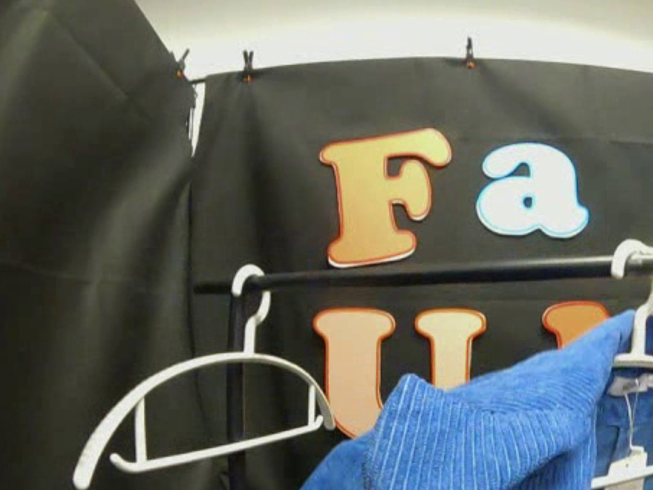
3D distance between the spot at (296, 418) and the spot at (466, 26): 209.5 cm
d(the spot at (287, 245), the spot at (206, 209)): 23.1 cm
direct distance the spot at (611, 463)–the spot at (7, 265): 68.1 cm
depth of the spot at (296, 418): 89.4 cm
the spot at (466, 26) depth: 197.1 cm
estimated depth of the spot at (7, 265): 49.5 cm
the spot at (287, 245) depth: 97.2 cm
